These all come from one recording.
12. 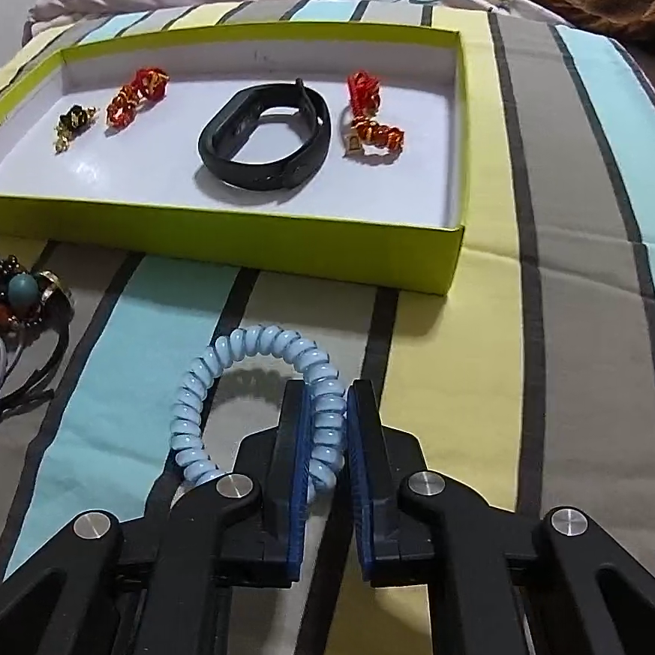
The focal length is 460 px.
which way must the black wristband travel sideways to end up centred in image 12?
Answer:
right
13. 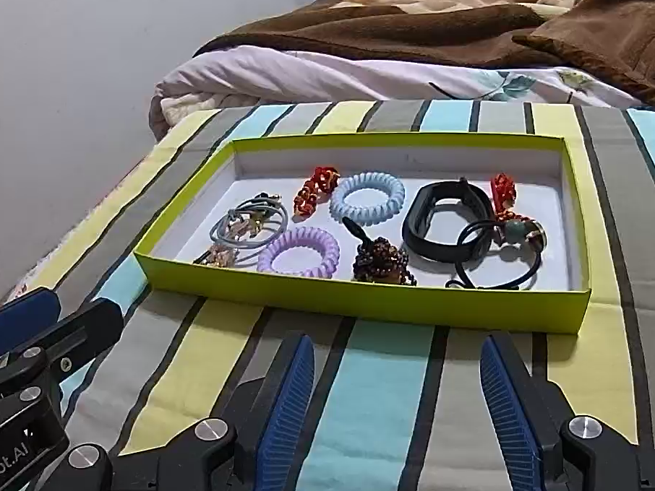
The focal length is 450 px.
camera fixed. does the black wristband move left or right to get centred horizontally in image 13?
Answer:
left
